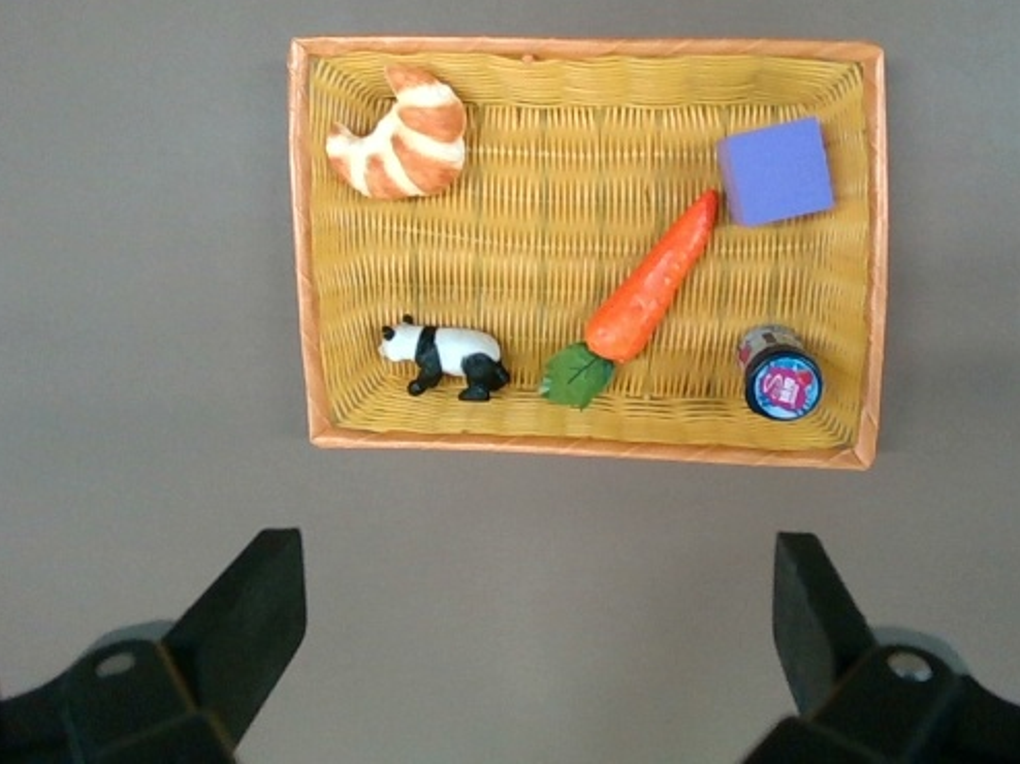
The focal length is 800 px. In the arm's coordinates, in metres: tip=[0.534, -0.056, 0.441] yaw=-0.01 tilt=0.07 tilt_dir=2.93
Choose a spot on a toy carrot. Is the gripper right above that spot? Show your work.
Toy carrot: pixel (620, 329)
Spot straight below the gripper: (613, 322)
Gap right in the picture ≈ 0.005 m
Gap up in the picture ≈ -0.005 m
Picture right, in the arm's axes = (cos(yaw), sin(yaw)) = (cos(-0.01), sin(-0.01)) = (1.000, -0.010)
Picture up, in the arm's axes = (-sin(yaw), cos(yaw)) = (0.010, 1.000)
Move = gap right * picture right + gap up * picture up = 0.005 * (1.000, -0.010) + (-0.005) * (0.010, 1.000) = (0.005, -0.005) m
Goal = tip + move = (0.534, -0.056) + (0.005, -0.005) = (0.539, -0.061) m
Length of the move = sqrt(0.005^2 + (-0.005)^2) = 0.007 m
Lined up (within 0.02 m)? 0.007 < 0.02, so yes
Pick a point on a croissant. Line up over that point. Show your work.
Croissant: pixel (413, 153)
Spot straight below the gripper: (613, 322)
Gap right in the picture ≈ -0.135 m
Gap up in the picture ≈ 0.121 m
Picture right, in the arm's axes = (cos(yaw), sin(yaw)) = (cos(-0.01), sin(-0.01)) = (1.000, -0.010)
Picture up, in the arm's axes = (-sin(yaw), cos(yaw)) = (0.010, 1.000)
Move = gap right * picture right + gap up * picture up = -0.135 * (1.000, -0.010) + 0.121 * (0.010, 1.000) = (-0.134, 0.122) m
Goal = tip + move = (0.534, -0.056) + (-0.134, 0.122) = (0.400, 0.066) m
Length of the move = sqrt((-0.134)^2 + 0.122^2) = 0.181 m
Lined up to begin with (within 0.02 m)? 0.181 >= 0.02, so no
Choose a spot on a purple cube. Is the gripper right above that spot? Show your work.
Purple cube: pixel (773, 166)
Spot straight below the gripper: (613, 322)
Gap right in the picture ≈ 0.107 m
Gap up in the picture ≈ 0.105 m
Picture right, in the arm's axes = (cos(yaw), sin(yaw)) = (cos(-0.01), sin(-0.01)) = (1.000, -0.010)
Picture up, in the arm's axes = (-sin(yaw), cos(yaw)) = (0.010, 1.000)
Move = gap right * picture right + gap up * picture up = 0.107 * (1.000, -0.010) + 0.105 * (0.010, 1.000) = (0.108, 0.104) m
Goal = tip + move = (0.534, -0.056) + (0.108, 0.104) = (0.642, 0.048) m
Length of the move = sqrt(0.108^2 + 0.104^2) = 0.150 m
Lined up (within 0.02 m)? 0.150 >= 0.02, so no
